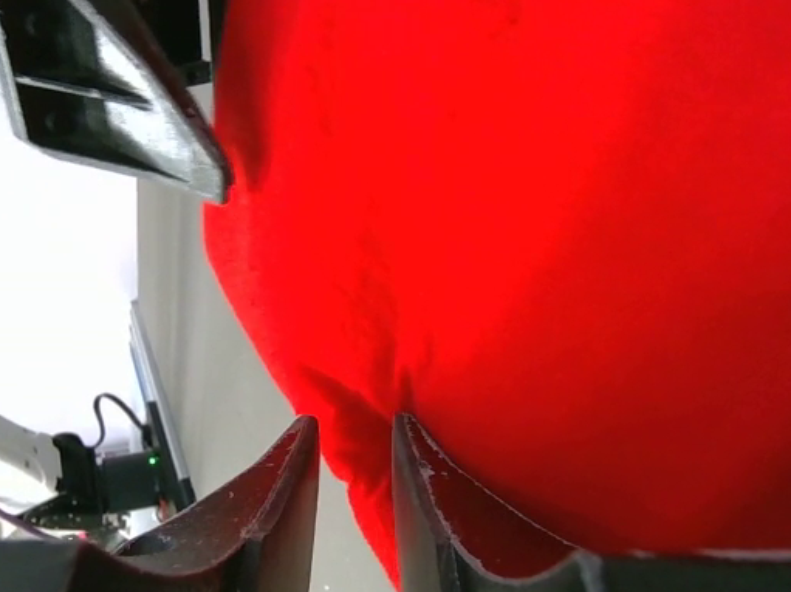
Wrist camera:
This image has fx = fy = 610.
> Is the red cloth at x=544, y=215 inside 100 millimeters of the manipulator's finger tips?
Yes.
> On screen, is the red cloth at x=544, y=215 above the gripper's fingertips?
Yes.
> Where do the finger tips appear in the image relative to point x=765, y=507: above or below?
Above.
